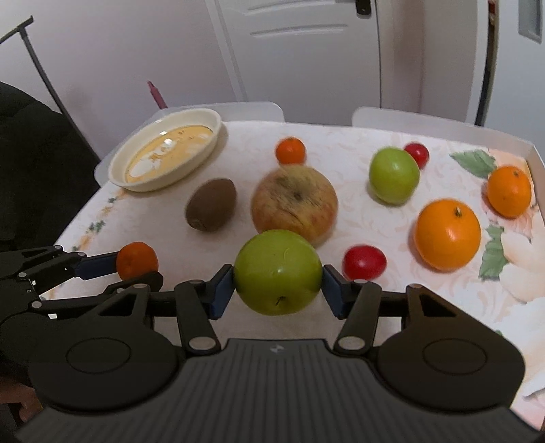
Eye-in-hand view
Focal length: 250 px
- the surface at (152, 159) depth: 15.1 inches.
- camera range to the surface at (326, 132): 13.3 inches.
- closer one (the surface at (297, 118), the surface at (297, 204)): The surface at (297, 204).
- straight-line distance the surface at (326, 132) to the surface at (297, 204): 7.5 inches.
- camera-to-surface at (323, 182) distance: 7.9 inches.
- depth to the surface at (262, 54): 44.3 inches.
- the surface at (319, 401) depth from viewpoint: 1.5 inches.
